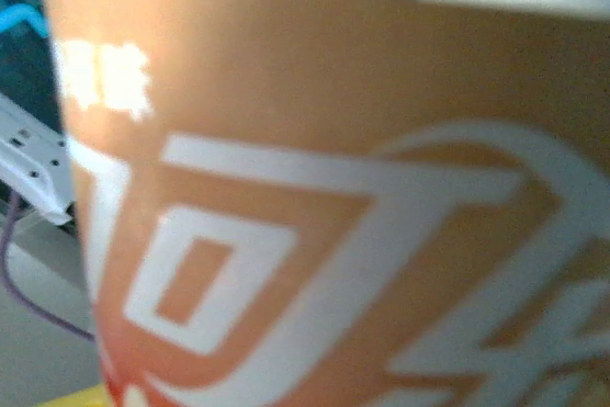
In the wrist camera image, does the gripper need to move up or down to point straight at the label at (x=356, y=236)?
up
